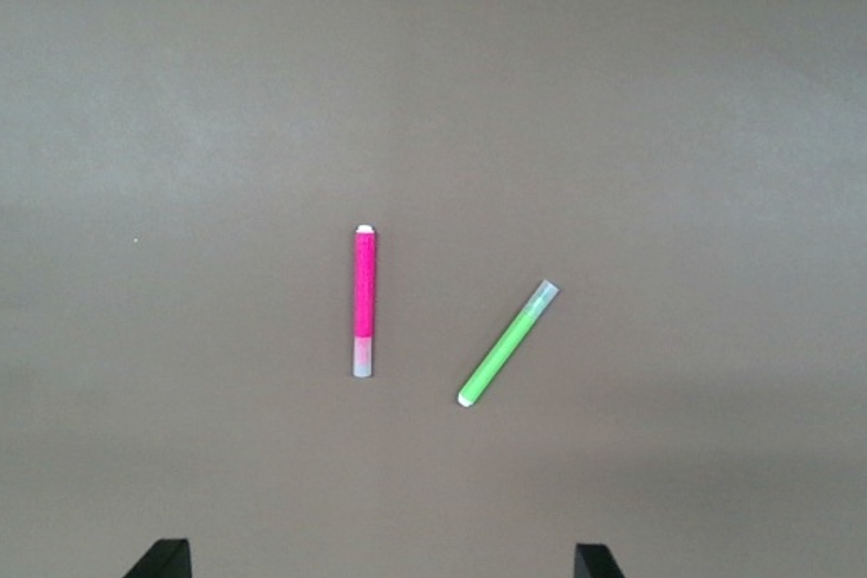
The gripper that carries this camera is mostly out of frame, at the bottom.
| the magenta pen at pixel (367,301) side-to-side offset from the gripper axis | Left 4.3 cm. |
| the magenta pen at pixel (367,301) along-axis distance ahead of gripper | 41.6 cm. |
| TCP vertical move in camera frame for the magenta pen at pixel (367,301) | Up. |
